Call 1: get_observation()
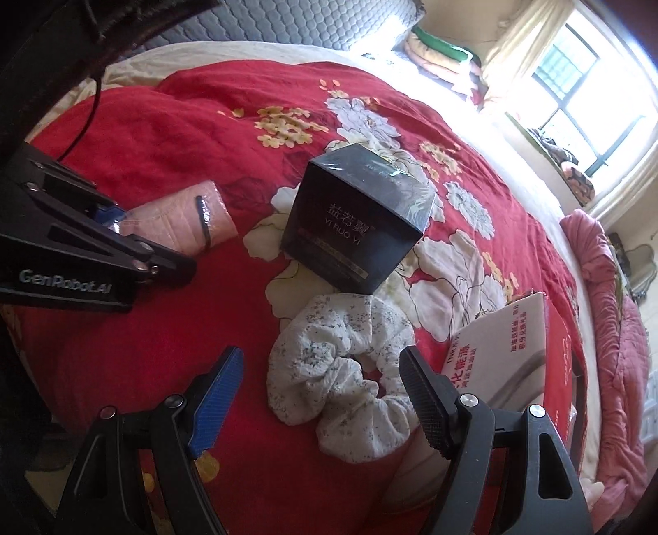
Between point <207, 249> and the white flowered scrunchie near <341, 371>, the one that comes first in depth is the white flowered scrunchie near <341, 371>.
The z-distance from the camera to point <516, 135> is 1736 mm.
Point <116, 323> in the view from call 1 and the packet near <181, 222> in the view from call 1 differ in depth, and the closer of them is point <116, 323> in the view from call 1.
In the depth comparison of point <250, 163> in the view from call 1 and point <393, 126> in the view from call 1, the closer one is point <250, 163> in the view from call 1.
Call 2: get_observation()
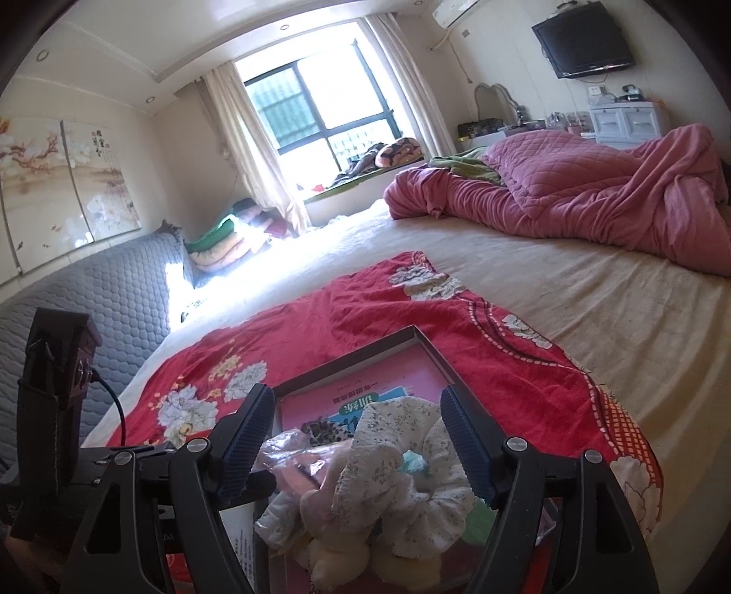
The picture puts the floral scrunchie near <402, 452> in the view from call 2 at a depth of 145 mm.
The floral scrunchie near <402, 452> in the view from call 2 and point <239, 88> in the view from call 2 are 3249 mm apart.
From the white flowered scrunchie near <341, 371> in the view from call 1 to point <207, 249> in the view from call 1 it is 109 mm.
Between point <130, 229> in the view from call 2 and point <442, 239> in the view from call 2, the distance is 1982 mm.
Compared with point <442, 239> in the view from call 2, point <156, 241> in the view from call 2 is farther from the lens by 751 mm.
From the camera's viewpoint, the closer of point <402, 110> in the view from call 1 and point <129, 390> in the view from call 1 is point <129, 390> in the view from call 1.
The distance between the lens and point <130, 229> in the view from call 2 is 1413 mm.
